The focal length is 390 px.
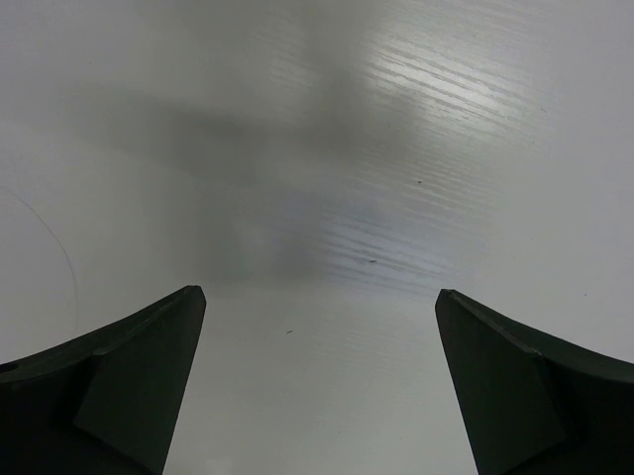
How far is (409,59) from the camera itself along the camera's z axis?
16.3 centimetres

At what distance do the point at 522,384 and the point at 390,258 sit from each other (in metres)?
0.123

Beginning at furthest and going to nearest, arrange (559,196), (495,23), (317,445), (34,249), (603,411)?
(317,445)
(34,249)
(559,196)
(495,23)
(603,411)

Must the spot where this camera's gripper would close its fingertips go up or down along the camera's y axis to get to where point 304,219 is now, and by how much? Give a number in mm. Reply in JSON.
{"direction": "up", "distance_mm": 33}

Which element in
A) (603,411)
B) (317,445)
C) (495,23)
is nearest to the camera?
(603,411)

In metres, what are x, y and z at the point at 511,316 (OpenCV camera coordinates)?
(0.106, 0.042, 0.220)

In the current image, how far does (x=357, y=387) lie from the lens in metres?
0.247

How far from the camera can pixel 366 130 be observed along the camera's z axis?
17.7 centimetres

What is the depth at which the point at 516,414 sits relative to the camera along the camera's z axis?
8.8cm

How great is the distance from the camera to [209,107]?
174 mm

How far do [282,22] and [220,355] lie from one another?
0.185 metres

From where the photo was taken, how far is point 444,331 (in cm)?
14.1

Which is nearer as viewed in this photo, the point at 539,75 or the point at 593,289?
the point at 539,75

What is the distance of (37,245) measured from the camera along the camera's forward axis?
8.22 inches

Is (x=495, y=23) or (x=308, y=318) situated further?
(x=308, y=318)

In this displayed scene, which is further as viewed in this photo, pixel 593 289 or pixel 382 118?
pixel 593 289

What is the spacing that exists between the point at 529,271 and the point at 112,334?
7.73 inches

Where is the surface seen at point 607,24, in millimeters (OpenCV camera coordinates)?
(114, -88, 155)

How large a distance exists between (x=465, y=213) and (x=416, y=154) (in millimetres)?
40

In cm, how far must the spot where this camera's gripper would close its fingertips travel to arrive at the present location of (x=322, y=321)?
8.0

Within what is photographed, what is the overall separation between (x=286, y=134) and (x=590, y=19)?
13.3cm

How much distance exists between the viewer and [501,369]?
0.313 feet

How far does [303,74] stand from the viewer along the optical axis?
16.7 centimetres

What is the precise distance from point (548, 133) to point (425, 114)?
0.057m

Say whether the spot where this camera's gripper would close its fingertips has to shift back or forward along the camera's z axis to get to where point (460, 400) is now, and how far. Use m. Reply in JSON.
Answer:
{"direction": "back", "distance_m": 0.023}

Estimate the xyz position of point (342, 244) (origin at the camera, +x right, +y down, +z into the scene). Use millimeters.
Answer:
(9, 1, 203)

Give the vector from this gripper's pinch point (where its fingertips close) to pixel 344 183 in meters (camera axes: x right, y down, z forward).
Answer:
(0.012, -0.050, 0.039)
